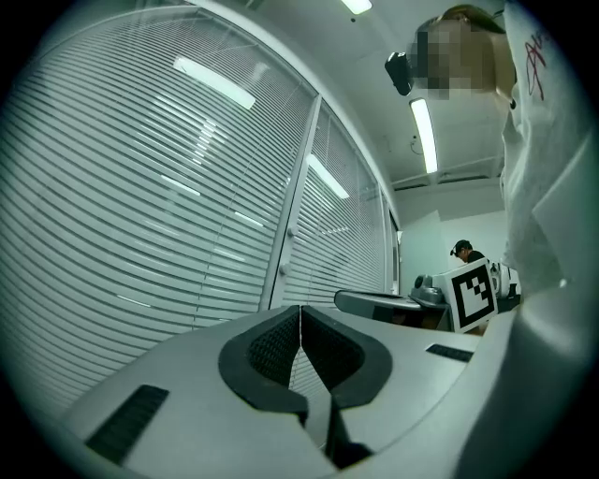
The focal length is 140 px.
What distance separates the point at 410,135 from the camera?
1.884 meters

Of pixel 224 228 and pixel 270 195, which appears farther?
pixel 270 195

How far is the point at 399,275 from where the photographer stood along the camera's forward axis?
2.210 metres

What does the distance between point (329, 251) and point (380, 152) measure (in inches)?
119.63

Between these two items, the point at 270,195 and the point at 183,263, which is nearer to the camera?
the point at 183,263

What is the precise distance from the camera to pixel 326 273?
553 mm

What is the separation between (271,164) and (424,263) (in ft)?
9.632

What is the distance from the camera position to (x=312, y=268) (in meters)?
0.497

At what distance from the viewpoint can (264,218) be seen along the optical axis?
0.394 metres

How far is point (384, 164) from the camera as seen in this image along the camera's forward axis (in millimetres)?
2669

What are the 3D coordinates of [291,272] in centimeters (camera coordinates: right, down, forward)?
(-2.4, 10.3, 42.5)

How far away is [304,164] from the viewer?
50.9 cm

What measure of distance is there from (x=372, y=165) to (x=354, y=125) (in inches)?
20.51

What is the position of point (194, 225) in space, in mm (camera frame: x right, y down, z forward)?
(-226, -28, 262)

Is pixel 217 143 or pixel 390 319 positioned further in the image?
pixel 217 143

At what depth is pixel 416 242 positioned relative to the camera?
7.467ft

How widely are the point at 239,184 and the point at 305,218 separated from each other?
254 millimetres
